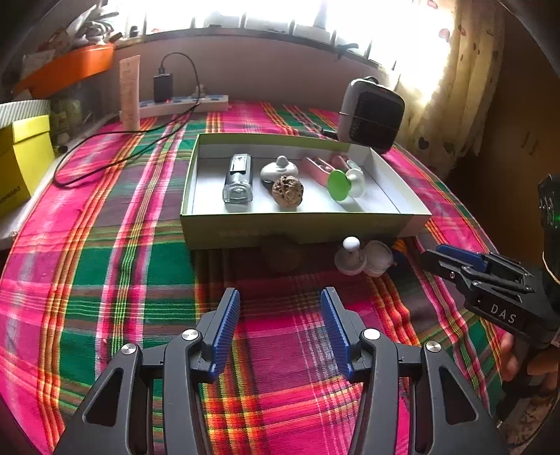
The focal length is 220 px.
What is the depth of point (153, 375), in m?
0.06
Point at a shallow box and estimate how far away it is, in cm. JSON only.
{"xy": [298, 228], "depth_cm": 15.8}
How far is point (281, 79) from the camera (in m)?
0.50
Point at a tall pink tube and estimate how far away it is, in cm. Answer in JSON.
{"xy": [130, 93], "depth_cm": 23.6}
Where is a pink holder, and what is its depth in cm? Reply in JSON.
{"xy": [317, 168], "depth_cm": 23.9}
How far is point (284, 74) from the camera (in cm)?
48.9
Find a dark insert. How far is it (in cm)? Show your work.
Location: (239, 180)
Endpoints: (225, 178), (251, 177)
Span in pixels = √((251 − 225)² + (178 − 177)²) = 26 px
Real span ≈ 2.4 cm
Depth = focal length × real span / span in pixels = 220 × 2.4 / 26 = 20.3 cm
